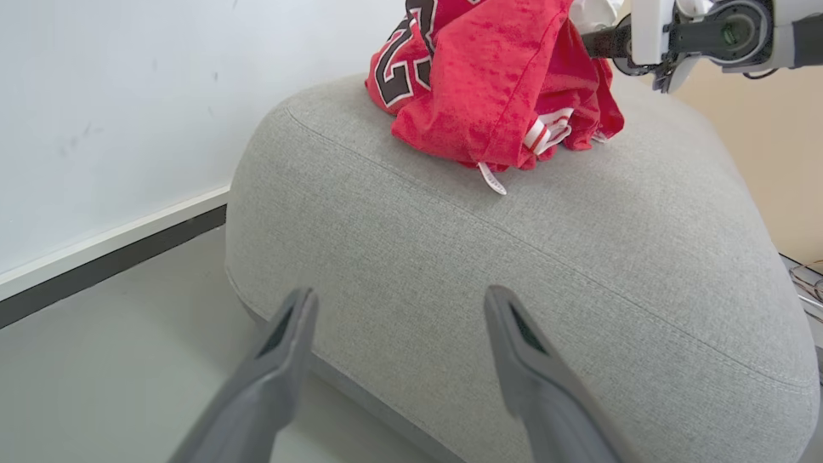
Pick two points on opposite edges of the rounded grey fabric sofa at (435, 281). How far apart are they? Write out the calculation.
True size ≈ 55.1 cm
Endpoints: (224, 259), (806, 320)
Apparent size = √((806 − 224)² + (320 − 259)²) = 585 px
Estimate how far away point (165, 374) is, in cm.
50.0
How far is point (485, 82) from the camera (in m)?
0.303
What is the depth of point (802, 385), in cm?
29.6
